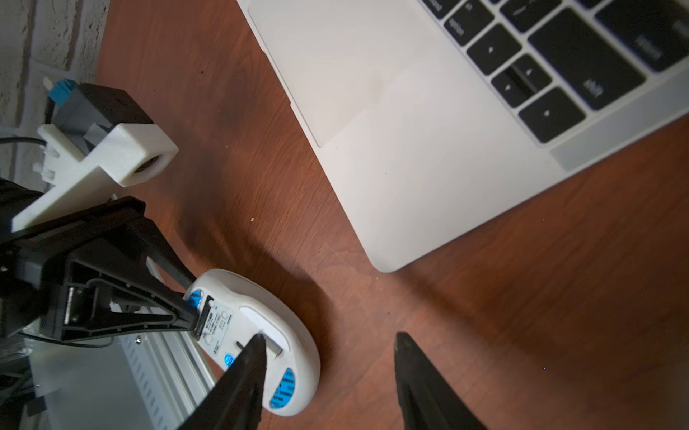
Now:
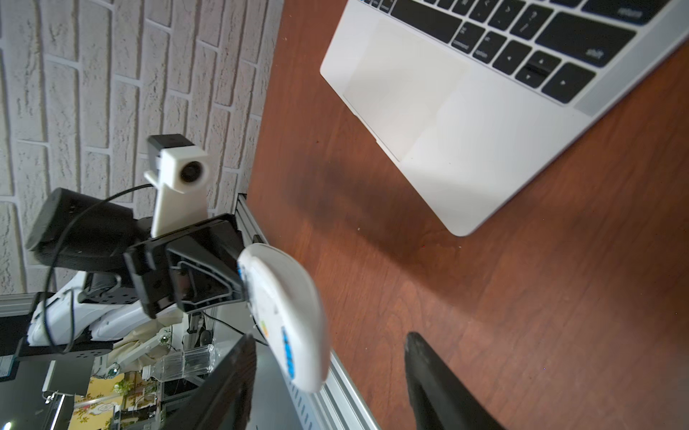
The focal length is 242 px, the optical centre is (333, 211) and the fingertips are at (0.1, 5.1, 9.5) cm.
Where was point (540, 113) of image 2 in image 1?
[510, 146]
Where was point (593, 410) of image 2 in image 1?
out of view
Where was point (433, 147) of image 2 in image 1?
[367, 143]
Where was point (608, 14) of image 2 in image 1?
[624, 38]
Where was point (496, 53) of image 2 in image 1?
[475, 34]
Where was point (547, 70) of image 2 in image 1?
[532, 87]
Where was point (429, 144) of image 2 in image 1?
[363, 137]
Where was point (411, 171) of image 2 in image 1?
[332, 165]
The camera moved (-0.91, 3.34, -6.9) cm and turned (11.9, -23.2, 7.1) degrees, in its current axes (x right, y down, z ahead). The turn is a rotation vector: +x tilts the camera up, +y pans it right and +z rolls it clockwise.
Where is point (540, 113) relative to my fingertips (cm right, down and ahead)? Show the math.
Same point in image 1: (510, 146)
Lens distortion: small
Corrected for the turn = (510, 146) rotated by (-11.9, 23.2, -7.1) degrees = (705, 139)
Shift in x = 705 − 540 = 165 px
Pixels from centre = 705 − 333 = 372 px
Depth = (focal length × move right − pixels from centre × move ahead) / shift = (242 × (-0.91) − 372 × (-6.9)) / 165 = (-220.22 − (-2566.8)) / 165 = 2346.58 / 165 = 14.2 cm
Right of the camera ≈ 12.2 cm
Down from the camera ≈ -5.4 cm
From the fingertips = (right, down, depth) − fingertips = (12.2, -5.4, 14.2) − (0.1, 5.1, 9.5) = (12.1, -10.5, 4.7) cm
Would closing now pinch that exact spot? no
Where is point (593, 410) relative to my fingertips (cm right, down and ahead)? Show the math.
Same point in image 1: out of view, so can't triangulate
Depth by eye ≈ 12.2 cm
Right of the camera ≈ 13.2 cm
Down from the camera ≈ 9.4 cm
From the fingertips = (right, down, depth) − fingertips = (13.2, 9.4, 12.2) − (0.1, 5.1, 9.5) = (13.1, 4.3, 2.7) cm
Would closing now pinch that exact spot? no
